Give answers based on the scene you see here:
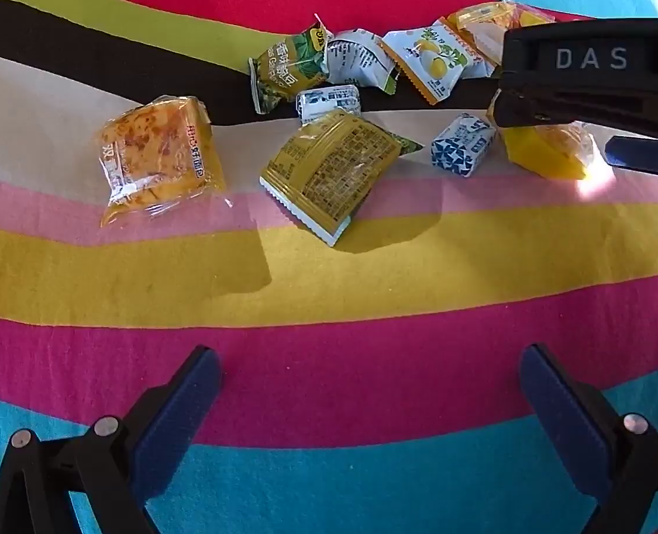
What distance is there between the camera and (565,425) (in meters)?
0.072

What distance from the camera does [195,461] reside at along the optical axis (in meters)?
0.103

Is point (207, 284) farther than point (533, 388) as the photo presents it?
Yes

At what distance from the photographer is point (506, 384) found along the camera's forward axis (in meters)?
0.106

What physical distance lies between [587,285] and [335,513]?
12.8cm

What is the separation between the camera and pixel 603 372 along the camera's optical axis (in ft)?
0.328

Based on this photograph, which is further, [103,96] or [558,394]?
[103,96]

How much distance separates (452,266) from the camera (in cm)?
13.4

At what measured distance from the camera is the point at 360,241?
0.476ft

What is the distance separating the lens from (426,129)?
0.184 metres

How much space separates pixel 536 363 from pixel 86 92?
0.233 metres

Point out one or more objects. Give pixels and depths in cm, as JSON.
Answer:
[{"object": "yellow printed packet", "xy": [332, 169], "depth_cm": 14.7}]

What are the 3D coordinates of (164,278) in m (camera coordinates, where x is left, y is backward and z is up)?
(0.072, -0.145, -0.006)

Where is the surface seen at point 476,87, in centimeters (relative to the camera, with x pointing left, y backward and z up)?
(-9.7, -20.7, 12.2)

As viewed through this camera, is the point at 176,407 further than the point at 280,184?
No

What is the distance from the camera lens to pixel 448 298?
12.7 cm

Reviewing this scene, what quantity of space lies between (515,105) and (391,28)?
0.172 metres

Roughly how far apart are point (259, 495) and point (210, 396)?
3.5 cm
